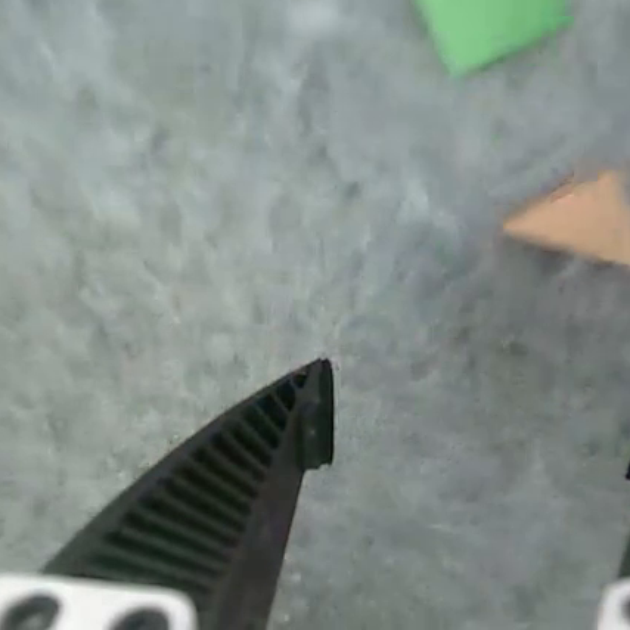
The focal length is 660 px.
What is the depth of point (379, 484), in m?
0.19
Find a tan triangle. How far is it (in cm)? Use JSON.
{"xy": [583, 217], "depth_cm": 18.6}
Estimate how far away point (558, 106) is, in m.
0.20
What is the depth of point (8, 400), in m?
0.17
